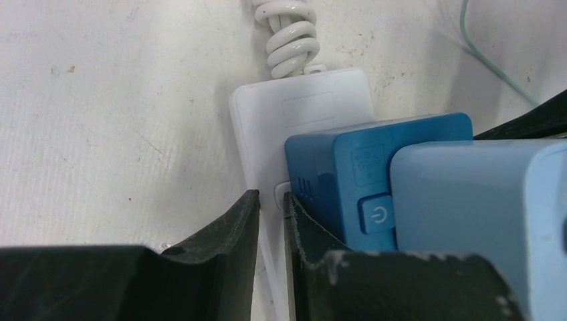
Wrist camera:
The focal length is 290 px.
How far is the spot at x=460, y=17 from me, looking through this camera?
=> 0.207 m
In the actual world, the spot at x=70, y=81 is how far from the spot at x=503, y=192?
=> 0.194 m
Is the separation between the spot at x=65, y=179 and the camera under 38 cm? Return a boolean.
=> true
